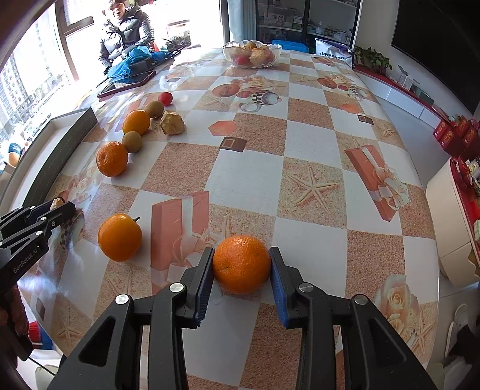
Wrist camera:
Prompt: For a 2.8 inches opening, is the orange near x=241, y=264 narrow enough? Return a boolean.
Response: true

